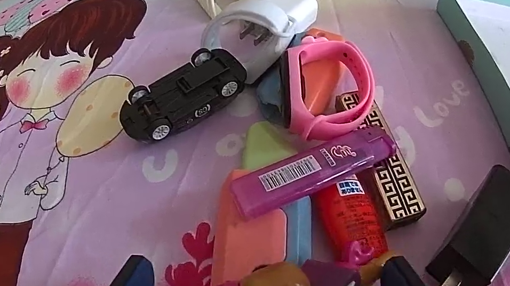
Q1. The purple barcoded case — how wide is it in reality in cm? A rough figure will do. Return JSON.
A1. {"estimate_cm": 2}

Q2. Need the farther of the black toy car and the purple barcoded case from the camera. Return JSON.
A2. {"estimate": "black toy car"}

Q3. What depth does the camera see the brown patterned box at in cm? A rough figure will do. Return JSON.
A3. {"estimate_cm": 15}

